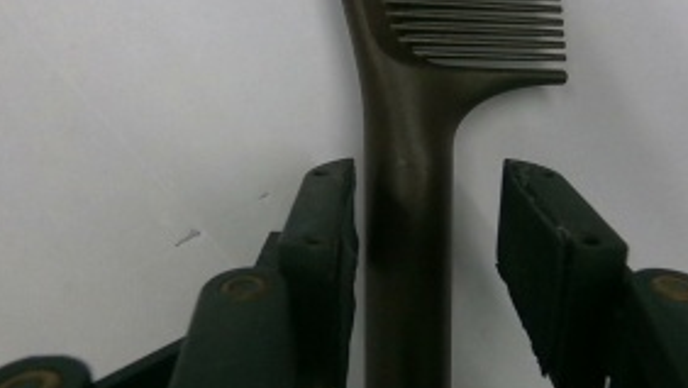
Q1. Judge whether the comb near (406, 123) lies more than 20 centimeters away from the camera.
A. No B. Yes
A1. A

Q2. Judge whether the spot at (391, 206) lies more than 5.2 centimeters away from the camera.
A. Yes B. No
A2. A

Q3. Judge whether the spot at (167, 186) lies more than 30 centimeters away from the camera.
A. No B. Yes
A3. A

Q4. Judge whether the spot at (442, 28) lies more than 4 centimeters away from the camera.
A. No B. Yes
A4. B

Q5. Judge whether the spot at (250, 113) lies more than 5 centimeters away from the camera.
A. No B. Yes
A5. B

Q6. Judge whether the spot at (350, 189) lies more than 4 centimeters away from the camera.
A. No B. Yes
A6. B

